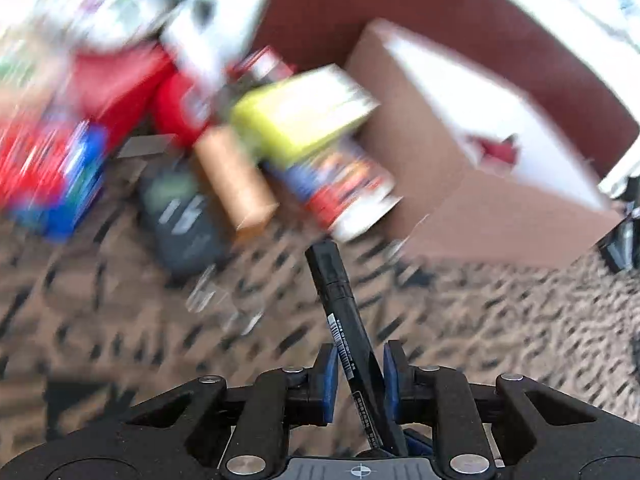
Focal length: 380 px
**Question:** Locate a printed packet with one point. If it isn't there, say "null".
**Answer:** (342,182)

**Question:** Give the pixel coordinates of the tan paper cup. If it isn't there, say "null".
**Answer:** null

